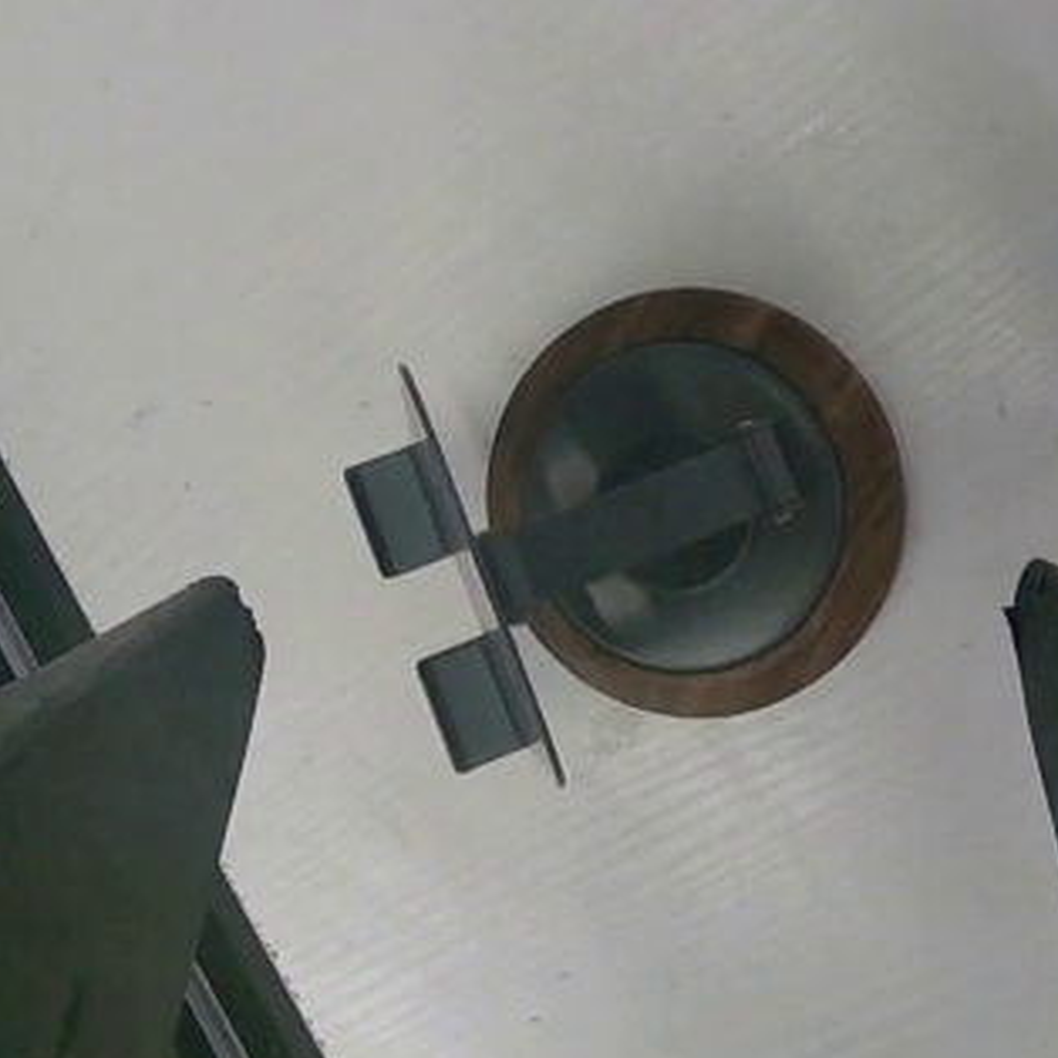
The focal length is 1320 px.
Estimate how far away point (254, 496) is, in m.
0.327
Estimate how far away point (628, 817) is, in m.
0.302
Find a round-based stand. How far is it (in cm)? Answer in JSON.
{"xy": [729, 621], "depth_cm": 28.3}
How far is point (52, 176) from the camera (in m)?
0.340
